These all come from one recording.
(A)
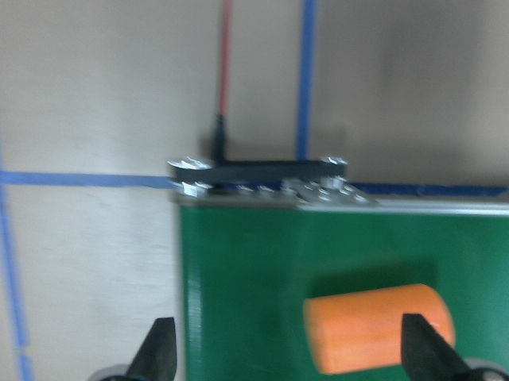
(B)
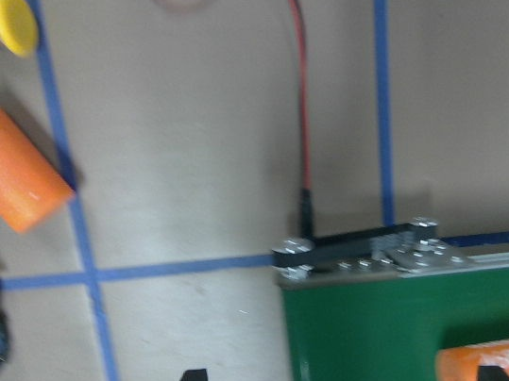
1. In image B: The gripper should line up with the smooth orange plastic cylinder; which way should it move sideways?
Left
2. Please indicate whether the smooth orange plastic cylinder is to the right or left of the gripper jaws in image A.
Right
